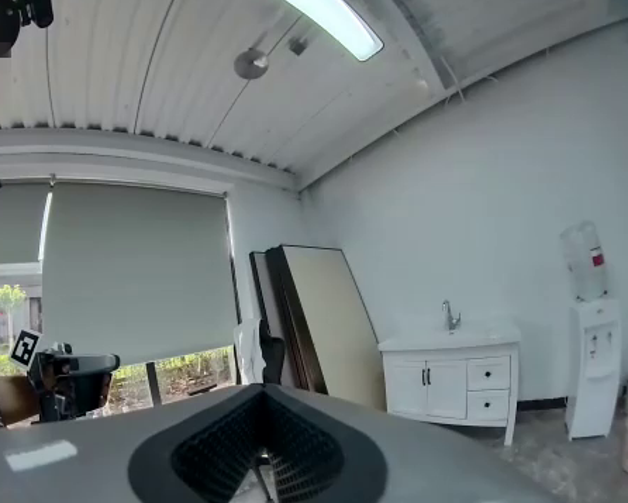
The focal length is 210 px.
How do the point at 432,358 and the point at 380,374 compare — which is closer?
the point at 432,358

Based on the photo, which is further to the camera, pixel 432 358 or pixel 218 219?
pixel 218 219

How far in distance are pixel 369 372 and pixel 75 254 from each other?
2880mm

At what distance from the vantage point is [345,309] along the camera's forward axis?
2096mm

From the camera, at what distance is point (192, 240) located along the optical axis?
6.299 ft

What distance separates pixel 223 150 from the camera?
2.123m

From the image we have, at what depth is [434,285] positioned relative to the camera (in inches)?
75.27

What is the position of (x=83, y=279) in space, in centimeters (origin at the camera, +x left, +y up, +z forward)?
(182.0, -16.7, 108.8)

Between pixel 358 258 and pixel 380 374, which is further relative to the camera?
pixel 358 258

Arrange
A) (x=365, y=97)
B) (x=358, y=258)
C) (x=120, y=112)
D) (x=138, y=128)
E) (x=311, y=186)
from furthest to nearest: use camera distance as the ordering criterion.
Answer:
(x=311, y=186) > (x=358, y=258) > (x=365, y=97) > (x=138, y=128) > (x=120, y=112)

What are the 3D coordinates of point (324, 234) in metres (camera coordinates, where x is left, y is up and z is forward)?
(-0.139, 0.221, 2.810)

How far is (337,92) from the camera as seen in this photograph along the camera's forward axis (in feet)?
5.899

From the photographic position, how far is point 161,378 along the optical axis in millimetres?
1409

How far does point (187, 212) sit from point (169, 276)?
0.733 meters

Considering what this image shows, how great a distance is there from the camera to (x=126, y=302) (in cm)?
129.7

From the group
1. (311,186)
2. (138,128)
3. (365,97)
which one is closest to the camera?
(138,128)

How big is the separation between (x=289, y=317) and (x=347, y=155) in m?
1.915

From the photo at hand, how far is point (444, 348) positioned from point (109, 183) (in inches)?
123.94

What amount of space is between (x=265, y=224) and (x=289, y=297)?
99.0 cm

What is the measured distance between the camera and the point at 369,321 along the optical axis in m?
2.276

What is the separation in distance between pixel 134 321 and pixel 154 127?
177.6cm

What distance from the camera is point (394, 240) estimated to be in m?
2.203

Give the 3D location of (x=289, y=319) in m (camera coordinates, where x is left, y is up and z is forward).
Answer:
(0.210, -0.603, 1.827)
